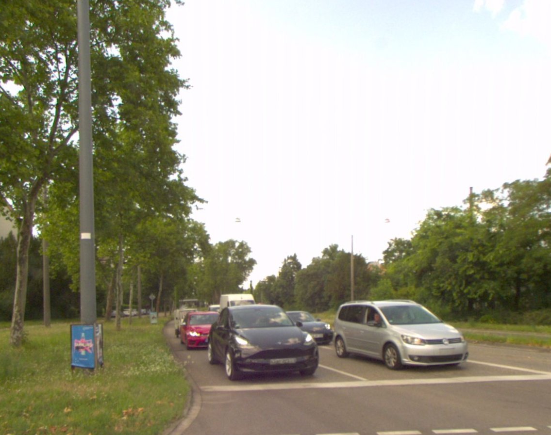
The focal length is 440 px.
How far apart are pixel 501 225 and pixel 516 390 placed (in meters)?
24.5

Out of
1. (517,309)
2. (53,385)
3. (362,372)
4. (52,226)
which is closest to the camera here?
(53,385)

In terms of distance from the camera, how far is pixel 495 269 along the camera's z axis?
2960 centimetres

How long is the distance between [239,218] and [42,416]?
90.9 feet

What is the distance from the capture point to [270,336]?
9.45 meters

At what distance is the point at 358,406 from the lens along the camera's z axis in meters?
6.83

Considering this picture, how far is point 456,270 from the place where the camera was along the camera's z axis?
30224 millimetres

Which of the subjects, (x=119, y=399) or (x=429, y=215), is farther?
(x=429, y=215)

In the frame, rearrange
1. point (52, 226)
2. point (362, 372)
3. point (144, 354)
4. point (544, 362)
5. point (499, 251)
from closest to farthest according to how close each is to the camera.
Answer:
point (362, 372) → point (544, 362) → point (144, 354) → point (52, 226) → point (499, 251)

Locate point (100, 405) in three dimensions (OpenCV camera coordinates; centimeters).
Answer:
(-272, 287, 627)

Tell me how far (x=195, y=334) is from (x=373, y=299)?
41.7 meters

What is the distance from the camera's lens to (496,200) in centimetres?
3299

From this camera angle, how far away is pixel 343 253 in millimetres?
68535

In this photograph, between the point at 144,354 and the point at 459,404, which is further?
the point at 144,354

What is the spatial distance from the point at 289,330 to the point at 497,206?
27.9 m

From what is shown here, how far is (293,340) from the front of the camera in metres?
9.10

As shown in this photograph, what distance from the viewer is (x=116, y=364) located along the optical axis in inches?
437

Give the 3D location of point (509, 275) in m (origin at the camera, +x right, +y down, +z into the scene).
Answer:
(14.92, 3.84, 28.83)

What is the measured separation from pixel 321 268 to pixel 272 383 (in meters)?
62.6

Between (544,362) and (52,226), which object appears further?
(52,226)

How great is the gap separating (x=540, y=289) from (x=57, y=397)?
3124 cm

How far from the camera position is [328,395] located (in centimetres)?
776

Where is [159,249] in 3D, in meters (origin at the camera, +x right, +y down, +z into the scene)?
(-11.05, 3.13, 42.01)
